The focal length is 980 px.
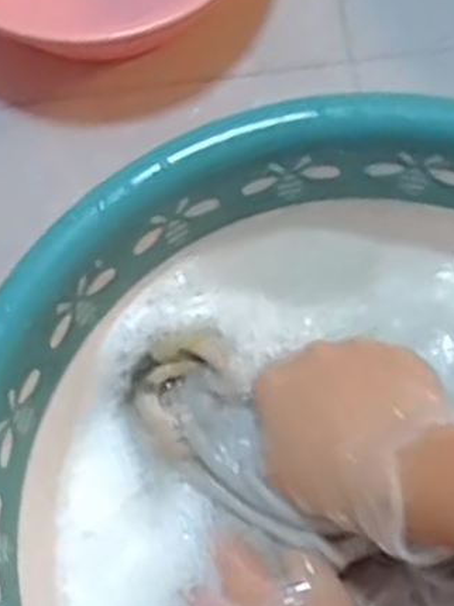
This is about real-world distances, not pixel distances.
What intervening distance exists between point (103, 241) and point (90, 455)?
110 millimetres

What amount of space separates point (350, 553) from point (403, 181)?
0.176m

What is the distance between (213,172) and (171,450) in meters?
0.135

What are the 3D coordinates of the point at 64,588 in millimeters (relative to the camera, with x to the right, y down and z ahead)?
(-77, 135, 457)

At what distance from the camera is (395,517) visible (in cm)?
38.7

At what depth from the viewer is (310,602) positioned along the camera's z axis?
453 mm

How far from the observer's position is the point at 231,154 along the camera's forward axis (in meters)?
0.439

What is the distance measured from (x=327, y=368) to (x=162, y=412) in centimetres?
8.2

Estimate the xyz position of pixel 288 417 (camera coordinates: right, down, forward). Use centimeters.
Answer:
(2.7, 5.2, 43.9)

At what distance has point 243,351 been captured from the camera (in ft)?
1.552

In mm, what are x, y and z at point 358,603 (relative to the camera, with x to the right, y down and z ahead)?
(63, 144, 466)

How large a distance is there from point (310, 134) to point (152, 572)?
216 mm

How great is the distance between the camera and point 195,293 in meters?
0.477

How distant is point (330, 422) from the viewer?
1.387ft

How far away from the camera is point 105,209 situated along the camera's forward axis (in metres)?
0.426

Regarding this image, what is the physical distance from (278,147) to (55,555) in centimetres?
21.9

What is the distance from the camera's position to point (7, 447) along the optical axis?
42.2 centimetres

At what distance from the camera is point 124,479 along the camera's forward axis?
469 millimetres
